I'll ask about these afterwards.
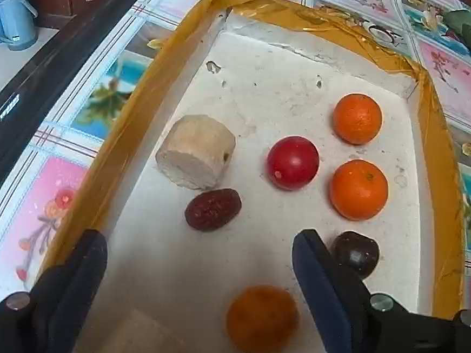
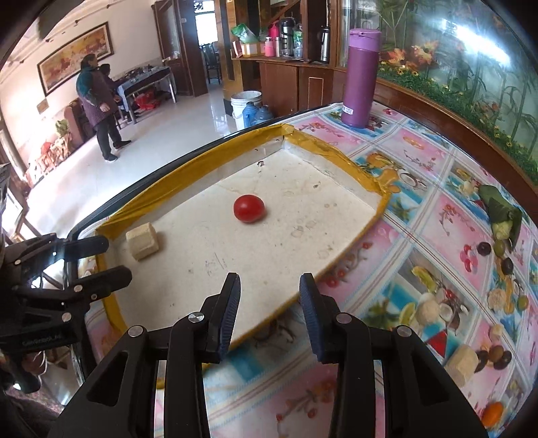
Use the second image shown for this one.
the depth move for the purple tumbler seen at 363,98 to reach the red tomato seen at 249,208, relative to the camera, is closer
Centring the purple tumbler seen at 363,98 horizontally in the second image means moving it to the left.
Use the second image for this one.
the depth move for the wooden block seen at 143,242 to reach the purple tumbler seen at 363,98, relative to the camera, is farther
